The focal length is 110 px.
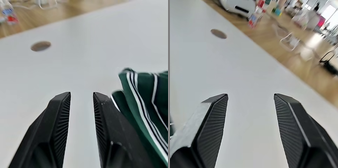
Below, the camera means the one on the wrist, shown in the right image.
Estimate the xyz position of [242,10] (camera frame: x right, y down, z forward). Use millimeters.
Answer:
(-54, -333, 525)

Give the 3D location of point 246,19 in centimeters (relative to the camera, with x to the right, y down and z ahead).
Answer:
(-3.6, -32.4, 57.9)

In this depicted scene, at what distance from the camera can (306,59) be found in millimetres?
620

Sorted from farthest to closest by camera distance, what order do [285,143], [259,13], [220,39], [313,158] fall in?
[259,13] > [220,39] > [285,143] > [313,158]

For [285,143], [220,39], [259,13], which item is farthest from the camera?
[259,13]

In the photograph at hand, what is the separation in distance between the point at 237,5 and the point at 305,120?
57.7 cm

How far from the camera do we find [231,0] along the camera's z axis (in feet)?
1.579

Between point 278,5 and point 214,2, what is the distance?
0.847 metres

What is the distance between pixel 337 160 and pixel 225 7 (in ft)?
1.993

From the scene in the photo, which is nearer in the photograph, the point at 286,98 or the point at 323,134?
the point at 323,134

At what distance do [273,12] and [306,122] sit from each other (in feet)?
3.957

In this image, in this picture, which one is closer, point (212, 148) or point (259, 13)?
point (212, 148)

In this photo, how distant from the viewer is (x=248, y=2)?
51.6 centimetres

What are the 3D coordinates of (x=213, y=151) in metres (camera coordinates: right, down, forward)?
(-0.025, 0.042, 0.067)

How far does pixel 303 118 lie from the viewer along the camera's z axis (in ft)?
0.203

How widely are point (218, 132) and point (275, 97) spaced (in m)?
0.055

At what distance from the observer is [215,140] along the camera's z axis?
6.9 centimetres

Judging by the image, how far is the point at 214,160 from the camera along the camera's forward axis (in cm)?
6.7

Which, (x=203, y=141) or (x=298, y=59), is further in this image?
(x=298, y=59)

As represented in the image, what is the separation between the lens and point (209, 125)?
0.207ft

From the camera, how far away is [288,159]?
6.6cm

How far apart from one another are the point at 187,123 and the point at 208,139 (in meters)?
0.015

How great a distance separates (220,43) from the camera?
340 mm
